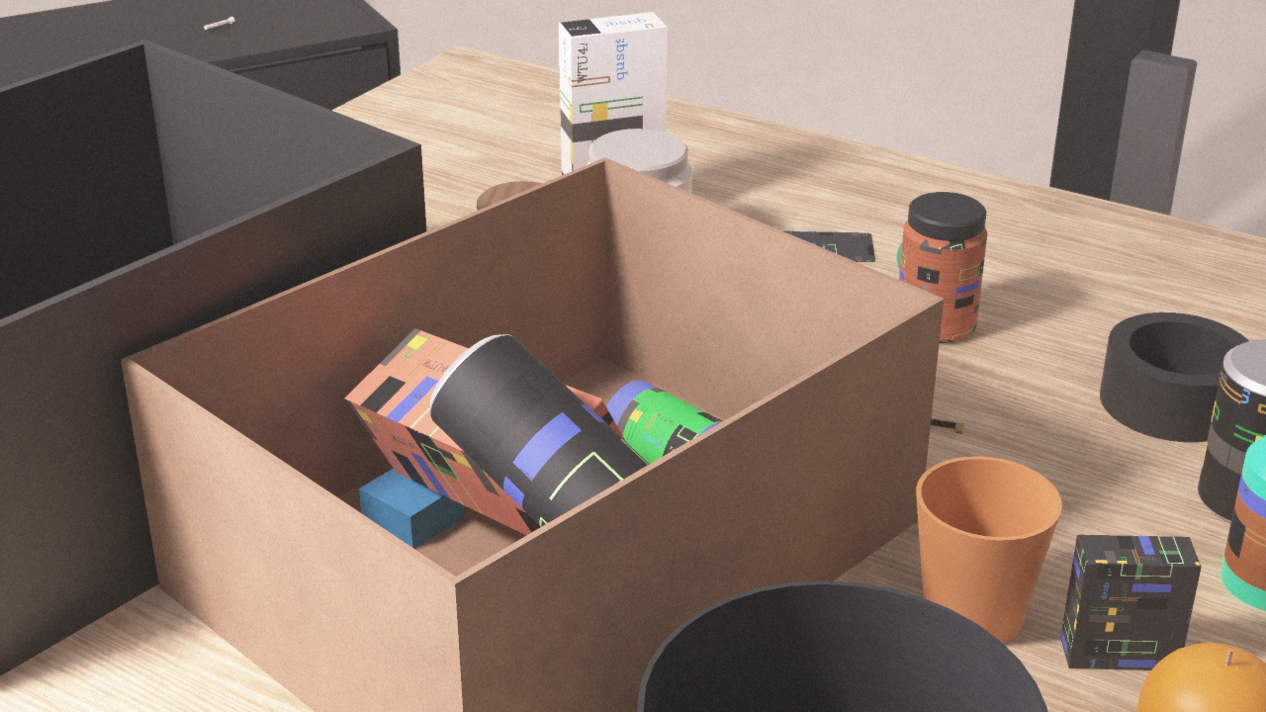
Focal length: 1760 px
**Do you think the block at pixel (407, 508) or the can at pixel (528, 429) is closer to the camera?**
That would be the can.

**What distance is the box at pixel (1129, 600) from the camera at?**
It's about 102.8 cm away.

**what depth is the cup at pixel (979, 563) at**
Its depth is about 102.8 cm.

